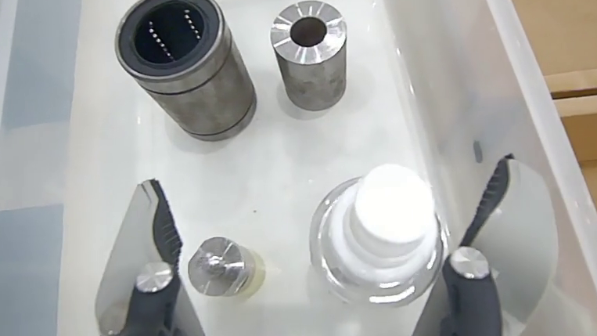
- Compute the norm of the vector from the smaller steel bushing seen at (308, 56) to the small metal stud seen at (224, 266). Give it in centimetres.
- 10.6 cm
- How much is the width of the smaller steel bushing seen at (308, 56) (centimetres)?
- 3.5 cm
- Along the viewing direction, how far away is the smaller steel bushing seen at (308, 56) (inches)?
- 7.2 in
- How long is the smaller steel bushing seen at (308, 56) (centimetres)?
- 6.2 cm
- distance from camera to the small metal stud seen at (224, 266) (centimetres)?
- 15.9 cm
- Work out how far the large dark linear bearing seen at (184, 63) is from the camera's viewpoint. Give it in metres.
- 0.164 m
